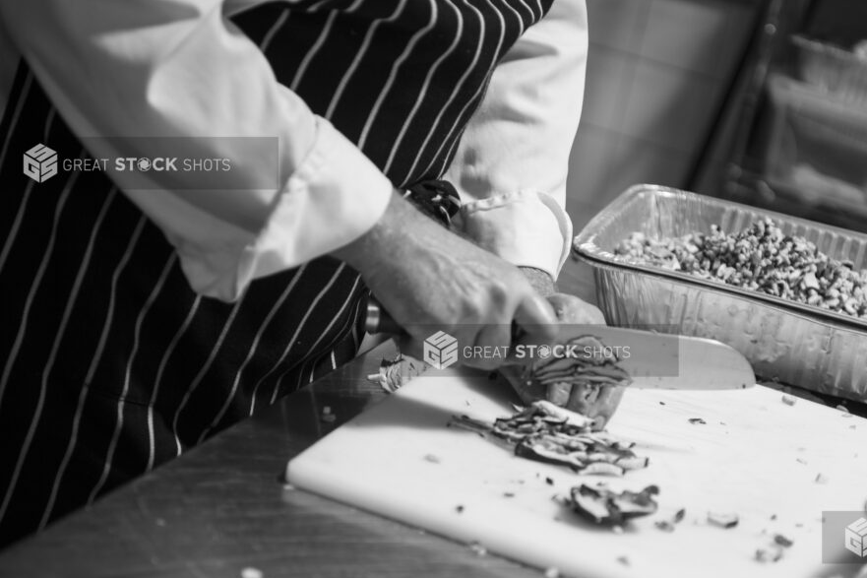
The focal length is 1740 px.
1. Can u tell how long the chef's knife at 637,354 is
32.7 cm.
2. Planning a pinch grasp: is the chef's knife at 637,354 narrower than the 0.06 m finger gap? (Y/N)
Y.
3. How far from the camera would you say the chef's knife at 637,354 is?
144.6 cm.
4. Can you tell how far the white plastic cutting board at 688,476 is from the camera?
136.9 cm.
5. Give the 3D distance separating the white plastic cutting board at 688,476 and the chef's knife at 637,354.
12.8 cm.
